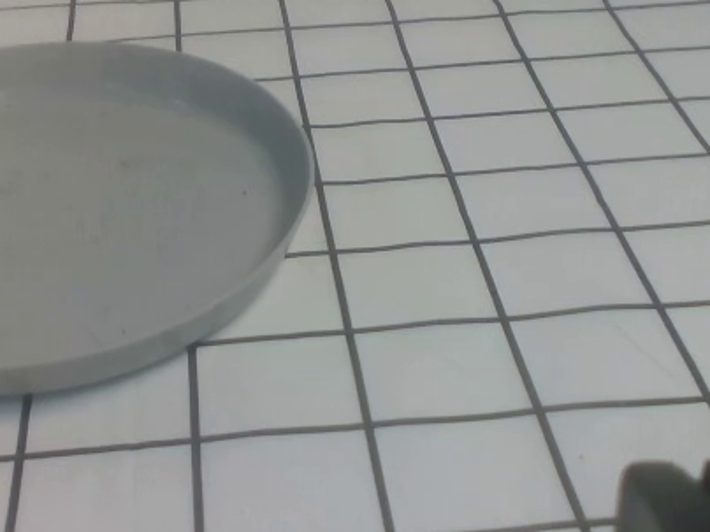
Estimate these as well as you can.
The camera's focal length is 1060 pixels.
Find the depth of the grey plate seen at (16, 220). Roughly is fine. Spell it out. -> Thirty-seven centimetres
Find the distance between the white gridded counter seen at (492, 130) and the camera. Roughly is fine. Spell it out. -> Forty-three centimetres
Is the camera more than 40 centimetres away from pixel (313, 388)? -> Nope
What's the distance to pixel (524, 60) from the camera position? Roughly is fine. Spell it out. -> Forty-seven centimetres
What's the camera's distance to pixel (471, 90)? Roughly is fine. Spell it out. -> Forty-five centimetres
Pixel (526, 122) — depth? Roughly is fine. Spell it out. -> Forty-three centimetres
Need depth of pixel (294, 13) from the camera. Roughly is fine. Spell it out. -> Fifty centimetres
